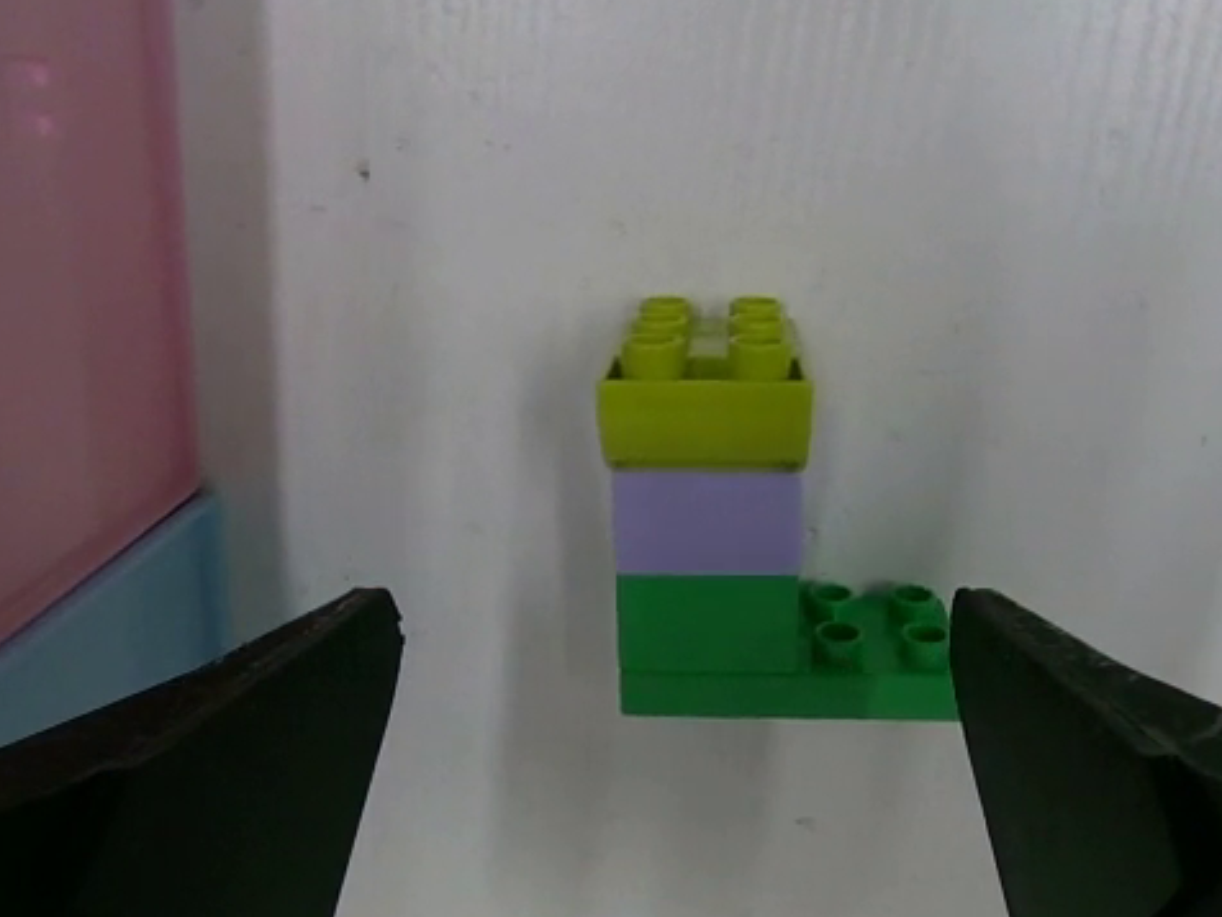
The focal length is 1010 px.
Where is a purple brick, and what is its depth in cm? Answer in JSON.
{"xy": [679, 520], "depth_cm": 16.3}
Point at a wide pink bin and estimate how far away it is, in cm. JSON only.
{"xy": [34, 340], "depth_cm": 14.6}
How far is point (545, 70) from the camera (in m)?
0.172
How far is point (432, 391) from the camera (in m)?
0.194
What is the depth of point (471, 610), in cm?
21.1
